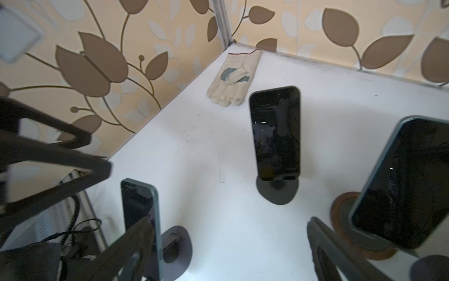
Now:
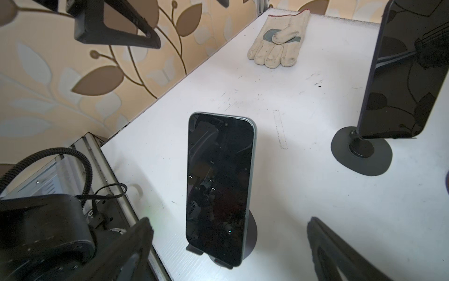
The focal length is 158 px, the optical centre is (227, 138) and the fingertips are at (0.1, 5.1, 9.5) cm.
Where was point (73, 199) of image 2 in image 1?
[50, 246]
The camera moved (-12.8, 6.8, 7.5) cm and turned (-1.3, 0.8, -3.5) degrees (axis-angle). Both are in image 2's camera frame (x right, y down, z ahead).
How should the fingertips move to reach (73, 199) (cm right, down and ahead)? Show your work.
Same point in image 1: (50, 246)
Lens distortion: small
Corrected for the turn = (50, 246) rotated by (1.3, -0.8, 3.5) degrees = (41, 231)
Parallax in x = 41 − 73 = -32 px
Pixels from centre = 41 − 227 = -186 px
Depth = (focal length × move right − pixels from centre × move ahead) / parallax = (158 × (-12.8) − (-186) × 7.5) / (-32) = (-2022.4 − (-1395)) / (-32) = -627.4 / (-32) = 19.6 cm
Right of the camera ≈ -19.3 cm
Down from the camera ≈ 7.1 cm
From the fingertips = (right, down, depth) − fingertips = (-19.3, 7.1, 19.6) − (0.1, 5.1, 9.5) = (-19.4, 2.0, 10.1) cm
Would the fingertips close on that exact spot? no
